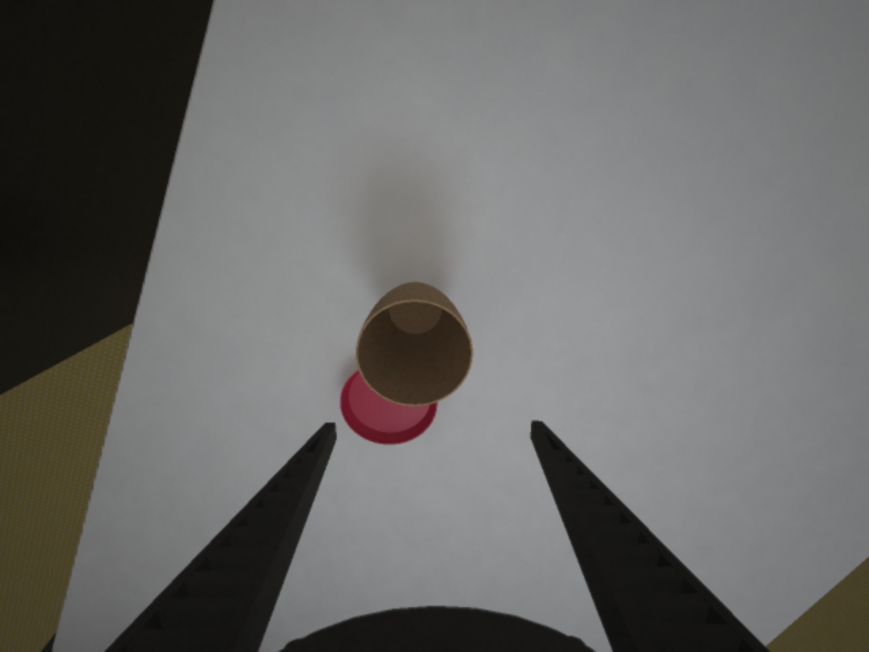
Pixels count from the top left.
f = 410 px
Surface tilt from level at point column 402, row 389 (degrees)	87
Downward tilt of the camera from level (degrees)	69
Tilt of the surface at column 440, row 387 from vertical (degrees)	2
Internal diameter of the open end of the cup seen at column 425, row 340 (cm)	6.3
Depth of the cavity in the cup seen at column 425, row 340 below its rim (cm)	7.9
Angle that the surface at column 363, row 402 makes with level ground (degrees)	0
